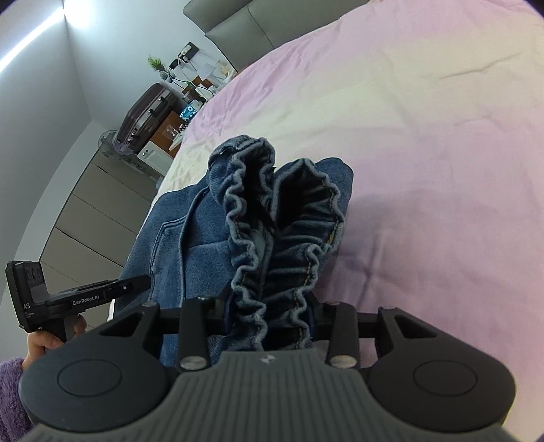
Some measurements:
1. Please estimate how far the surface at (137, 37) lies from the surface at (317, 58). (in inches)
59.9 in
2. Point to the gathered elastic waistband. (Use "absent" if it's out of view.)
(272, 218)
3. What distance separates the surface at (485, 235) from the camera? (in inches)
5.9 in
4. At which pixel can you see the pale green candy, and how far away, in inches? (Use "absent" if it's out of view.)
absent
